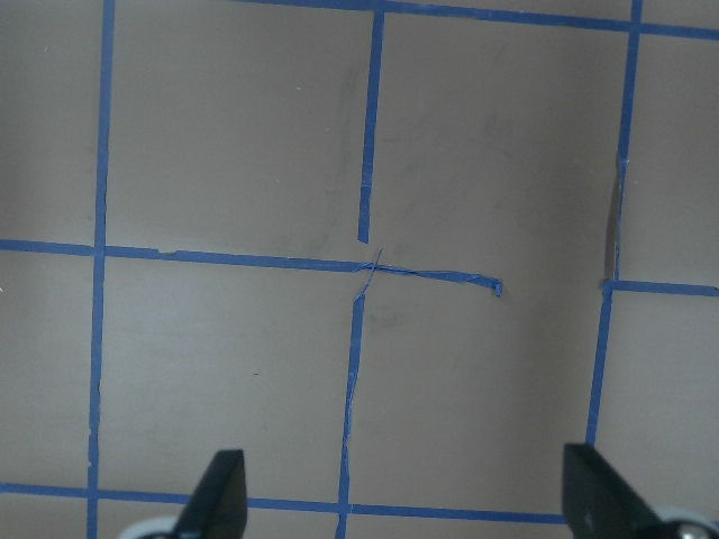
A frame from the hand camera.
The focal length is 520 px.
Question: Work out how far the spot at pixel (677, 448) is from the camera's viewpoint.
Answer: 518 millimeters.

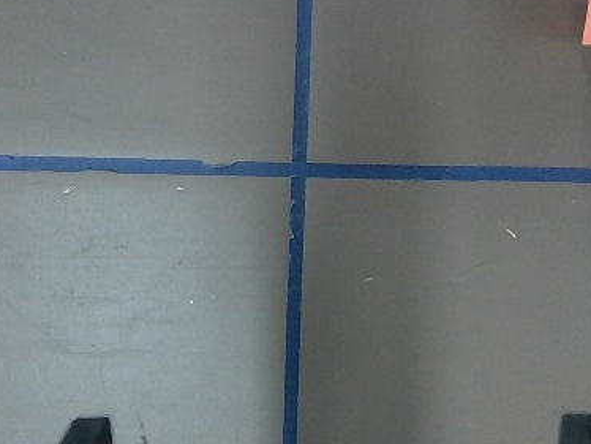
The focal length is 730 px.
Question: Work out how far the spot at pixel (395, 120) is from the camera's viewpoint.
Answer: 495 millimeters.

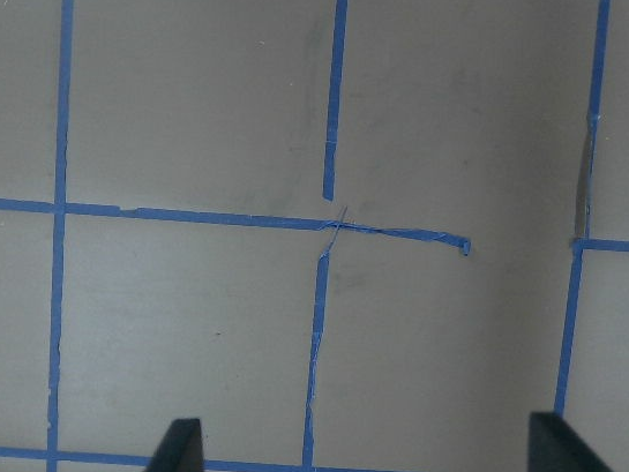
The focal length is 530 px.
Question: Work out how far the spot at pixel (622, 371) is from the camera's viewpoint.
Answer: 510 millimeters.

